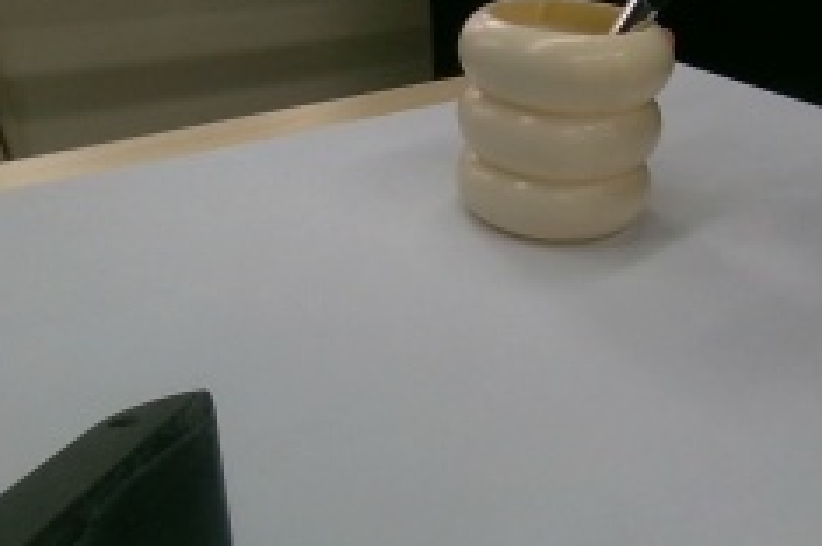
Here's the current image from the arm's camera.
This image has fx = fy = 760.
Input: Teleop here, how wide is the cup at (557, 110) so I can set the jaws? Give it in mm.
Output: 96
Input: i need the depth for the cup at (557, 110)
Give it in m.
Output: 0.341
